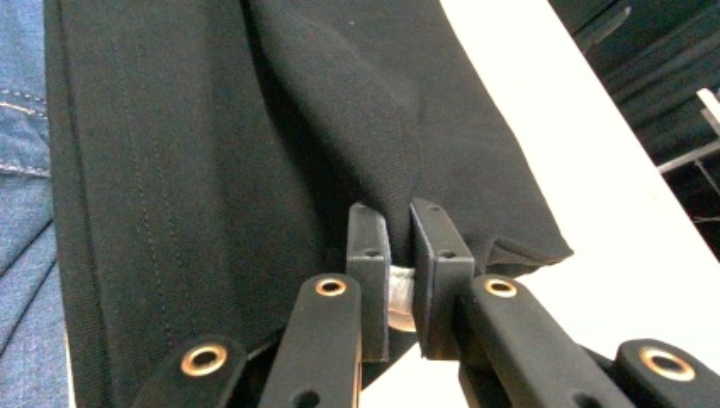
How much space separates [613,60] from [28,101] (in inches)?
86.68

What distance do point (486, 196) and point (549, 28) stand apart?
418mm

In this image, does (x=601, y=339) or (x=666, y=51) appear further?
(x=666, y=51)

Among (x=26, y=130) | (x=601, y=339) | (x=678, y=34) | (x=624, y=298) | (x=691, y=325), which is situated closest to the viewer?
(x=26, y=130)

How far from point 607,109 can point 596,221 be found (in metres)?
0.267

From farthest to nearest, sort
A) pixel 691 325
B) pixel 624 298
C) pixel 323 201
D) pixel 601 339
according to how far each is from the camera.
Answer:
pixel 691 325
pixel 624 298
pixel 601 339
pixel 323 201

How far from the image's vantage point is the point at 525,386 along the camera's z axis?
0.159 feet

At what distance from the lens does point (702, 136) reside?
5.281 feet

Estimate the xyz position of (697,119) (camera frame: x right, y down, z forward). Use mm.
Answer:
(1520, -377, 1651)

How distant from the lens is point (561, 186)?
281mm

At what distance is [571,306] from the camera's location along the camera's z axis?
0.214 meters

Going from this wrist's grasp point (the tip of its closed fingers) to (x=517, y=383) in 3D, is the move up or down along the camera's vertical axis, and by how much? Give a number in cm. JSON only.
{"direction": "down", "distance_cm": 1.8}

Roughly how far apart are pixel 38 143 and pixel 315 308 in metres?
0.178

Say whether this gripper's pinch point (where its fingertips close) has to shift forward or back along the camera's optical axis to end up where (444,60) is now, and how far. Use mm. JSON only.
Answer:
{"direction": "forward", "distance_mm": 147}

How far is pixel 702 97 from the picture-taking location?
117.9cm

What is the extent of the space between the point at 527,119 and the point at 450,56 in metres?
0.089

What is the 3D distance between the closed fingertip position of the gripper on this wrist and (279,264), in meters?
0.034

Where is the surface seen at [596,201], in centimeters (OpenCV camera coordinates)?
(20.1, -0.2, 31.0)

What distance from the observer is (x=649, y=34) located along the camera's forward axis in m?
1.666

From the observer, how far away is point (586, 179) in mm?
319

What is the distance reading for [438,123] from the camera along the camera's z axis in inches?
8.82

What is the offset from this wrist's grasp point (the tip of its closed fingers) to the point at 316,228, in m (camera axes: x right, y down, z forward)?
(-0.023, 0.002, 0.011)

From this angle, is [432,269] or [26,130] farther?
[26,130]

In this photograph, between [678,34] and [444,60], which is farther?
[678,34]

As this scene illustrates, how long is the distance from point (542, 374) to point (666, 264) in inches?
15.56

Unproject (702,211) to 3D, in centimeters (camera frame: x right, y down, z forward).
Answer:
(147.1, 3.5, 157.4)

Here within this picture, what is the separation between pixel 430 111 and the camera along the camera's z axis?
0.745ft
